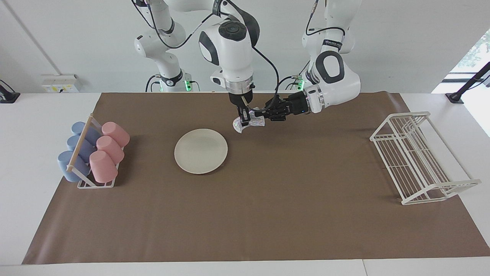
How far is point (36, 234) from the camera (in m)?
0.82
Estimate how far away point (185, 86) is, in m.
1.35
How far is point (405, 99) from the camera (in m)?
1.25
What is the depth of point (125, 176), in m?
0.95
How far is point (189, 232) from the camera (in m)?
0.84
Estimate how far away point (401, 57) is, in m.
1.85
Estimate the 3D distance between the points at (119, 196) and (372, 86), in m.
2.13
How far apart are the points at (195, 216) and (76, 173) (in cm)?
44.3
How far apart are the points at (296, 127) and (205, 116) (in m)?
0.44
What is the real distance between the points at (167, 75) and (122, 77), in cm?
89.4
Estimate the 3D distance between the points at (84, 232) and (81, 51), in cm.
143.0
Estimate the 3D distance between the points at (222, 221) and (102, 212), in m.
0.45
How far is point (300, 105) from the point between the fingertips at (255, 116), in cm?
15.9
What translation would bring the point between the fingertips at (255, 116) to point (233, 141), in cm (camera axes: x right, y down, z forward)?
-9.2, 9.1, 23.3
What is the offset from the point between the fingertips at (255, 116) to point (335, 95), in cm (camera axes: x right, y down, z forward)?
25.2, -5.9, -8.0
